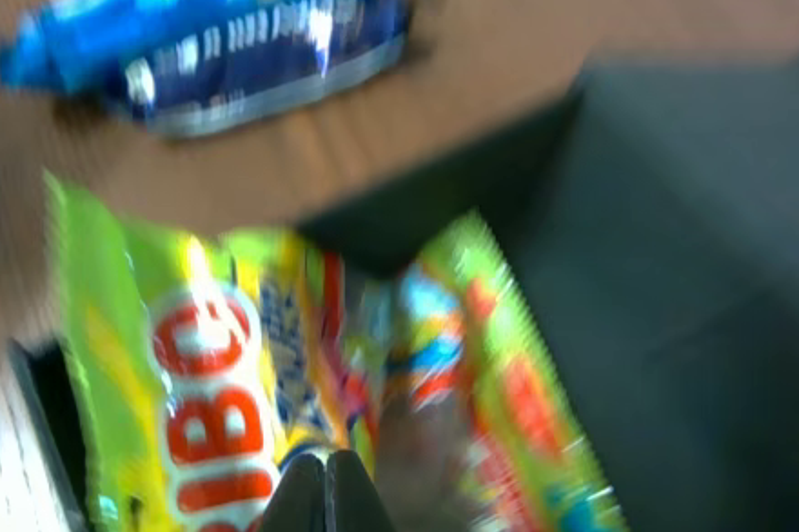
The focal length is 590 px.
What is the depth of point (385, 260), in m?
0.198
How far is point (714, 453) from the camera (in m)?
0.183
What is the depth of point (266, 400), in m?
0.124
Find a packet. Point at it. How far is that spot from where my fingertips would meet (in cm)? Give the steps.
Where the fingertips would meet: at (314, 498), depth ≈ 9.5 cm
Packet: at (267, 60), depth ≈ 25.6 cm
Forward = object depth - fingertip depth = 25.6 - 9.5 = 16.1 cm
Right of the fingertips ≈ -2.1 cm
Down from the fingertips ≈ -13.1 cm
Straight-line distance = sqrt(forward^2 + right^2 + down^2) = sqrt(16.1^2 + (-2.1)^2 + (-13.1)^2) = 20.9 cm
